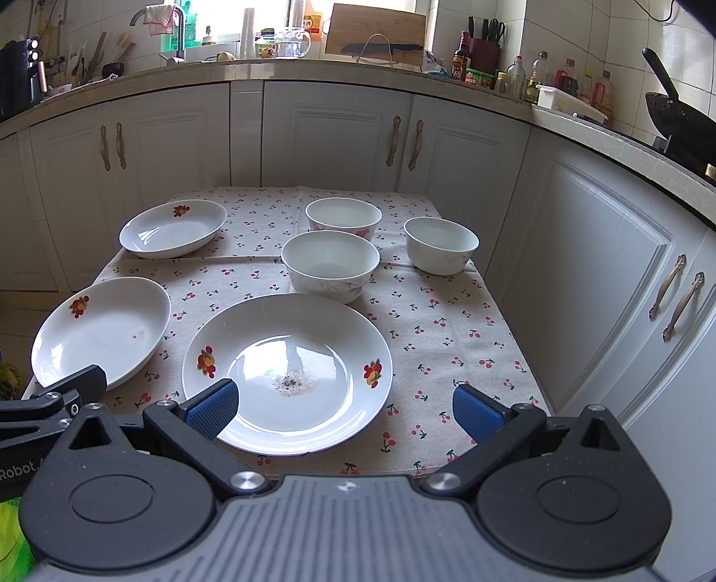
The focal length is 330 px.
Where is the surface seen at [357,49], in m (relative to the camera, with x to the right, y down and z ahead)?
(0.039, -0.925, 0.937)

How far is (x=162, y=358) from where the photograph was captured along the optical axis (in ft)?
0.998

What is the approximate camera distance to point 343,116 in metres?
0.768

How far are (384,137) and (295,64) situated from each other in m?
0.310

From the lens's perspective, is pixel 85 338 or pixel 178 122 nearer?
pixel 85 338

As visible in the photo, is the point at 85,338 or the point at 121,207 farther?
the point at 121,207

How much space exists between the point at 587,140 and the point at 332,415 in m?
0.756

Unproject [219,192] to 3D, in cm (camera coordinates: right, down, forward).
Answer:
(-27.0, -24.3, 64.4)

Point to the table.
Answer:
(448, 322)

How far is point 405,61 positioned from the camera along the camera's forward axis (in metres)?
0.962

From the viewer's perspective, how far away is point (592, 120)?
614mm

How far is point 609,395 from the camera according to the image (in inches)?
20.90

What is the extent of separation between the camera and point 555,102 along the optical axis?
71.6cm

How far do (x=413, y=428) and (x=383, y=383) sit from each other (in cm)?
4.9

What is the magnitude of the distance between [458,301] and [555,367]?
1.770 ft

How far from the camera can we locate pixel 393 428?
0.271 m

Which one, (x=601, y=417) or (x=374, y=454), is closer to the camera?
(x=601, y=417)

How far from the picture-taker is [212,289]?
0.398 metres
